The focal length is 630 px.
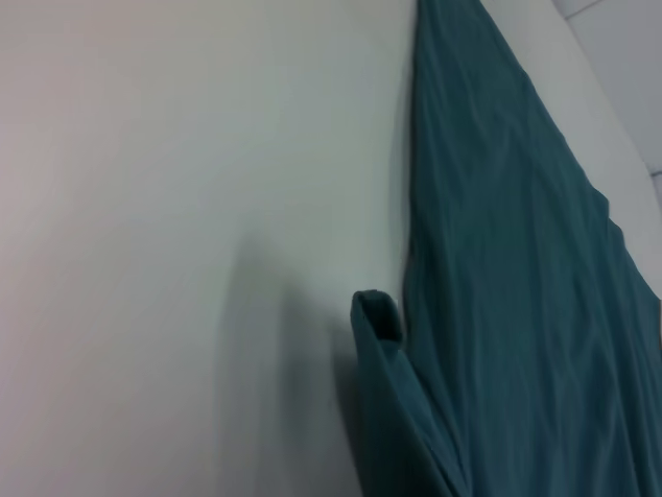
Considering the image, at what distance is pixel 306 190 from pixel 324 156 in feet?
0.09

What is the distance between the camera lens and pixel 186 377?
174 millimetres

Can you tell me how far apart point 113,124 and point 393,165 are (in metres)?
0.17

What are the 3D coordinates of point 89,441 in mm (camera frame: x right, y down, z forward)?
(-55, 44, 146)

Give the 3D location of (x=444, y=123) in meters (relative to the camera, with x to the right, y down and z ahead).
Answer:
(0.068, -0.075, 0.385)

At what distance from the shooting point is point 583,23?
0.94 m

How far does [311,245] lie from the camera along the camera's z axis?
244 mm

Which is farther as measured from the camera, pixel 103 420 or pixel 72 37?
pixel 72 37

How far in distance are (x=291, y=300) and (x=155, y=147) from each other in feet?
0.23

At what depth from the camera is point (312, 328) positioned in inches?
8.95

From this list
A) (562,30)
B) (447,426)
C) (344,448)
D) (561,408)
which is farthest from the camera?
(562,30)

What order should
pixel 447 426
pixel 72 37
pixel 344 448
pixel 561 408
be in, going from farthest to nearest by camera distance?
pixel 561 408
pixel 447 426
pixel 344 448
pixel 72 37

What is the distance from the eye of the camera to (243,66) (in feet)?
0.82

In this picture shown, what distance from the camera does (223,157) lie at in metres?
0.22

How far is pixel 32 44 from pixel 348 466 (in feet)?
0.53

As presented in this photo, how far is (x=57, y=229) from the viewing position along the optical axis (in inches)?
6.23

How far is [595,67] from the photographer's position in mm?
997

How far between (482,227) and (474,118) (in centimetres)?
8.8

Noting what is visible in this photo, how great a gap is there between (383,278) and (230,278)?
0.10m

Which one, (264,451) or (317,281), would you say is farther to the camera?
(317,281)

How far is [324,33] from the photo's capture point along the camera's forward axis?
1.033 ft

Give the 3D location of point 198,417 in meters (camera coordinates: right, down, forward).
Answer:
(-0.036, 0.046, 0.173)

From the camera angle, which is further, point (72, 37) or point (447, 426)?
point (447, 426)
